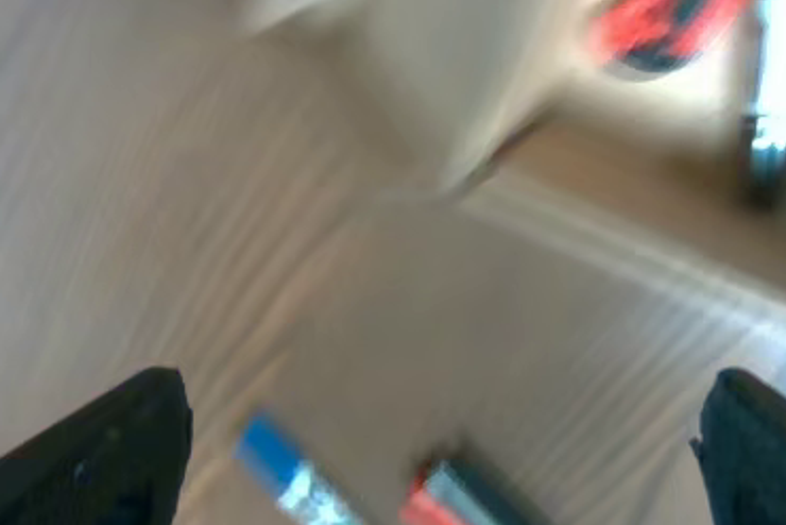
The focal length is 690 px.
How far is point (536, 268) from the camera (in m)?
0.32
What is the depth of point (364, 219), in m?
0.34
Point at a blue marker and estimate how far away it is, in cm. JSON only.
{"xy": [300, 489], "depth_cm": 37.3}
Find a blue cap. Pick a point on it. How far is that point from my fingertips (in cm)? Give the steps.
Where the fingertips would meet: pixel (431, 406), depth ≈ 9.5 cm
Blue cap: pixel (268, 451), depth ≈ 37.9 cm
Ahead = object depth - fingertip depth = 37.9 - 9.5 = 28.4 cm
Right of the fingertips ≈ -9.2 cm
Down from the fingertips ≈ 12.6 cm
Distance = √(ahead² + right² + down²) = √(28.4² + (-9.2)² + 12.6²) = 32.4 cm
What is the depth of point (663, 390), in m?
0.31
